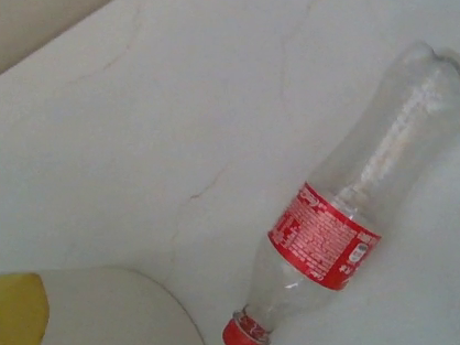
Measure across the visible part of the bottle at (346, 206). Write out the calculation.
Real size: about 5.8 cm
Edge pixels: (308, 178), (382, 232)
Size in the image = sqrt((382 - 308)^2 + (232 - 178)^2) = 92 px
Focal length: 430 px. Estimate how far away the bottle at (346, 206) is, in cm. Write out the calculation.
Depth = focal length * real size / size in the image = 430 * 5.8 / 92 = 27.1 cm
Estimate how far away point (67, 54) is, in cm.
46.4
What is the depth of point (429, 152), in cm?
29.0
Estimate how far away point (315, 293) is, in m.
0.28
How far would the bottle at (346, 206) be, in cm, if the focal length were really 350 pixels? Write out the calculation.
Depth = focal length * real size / size in the image = 350 * 5.8 / 92 = 22.1 cm
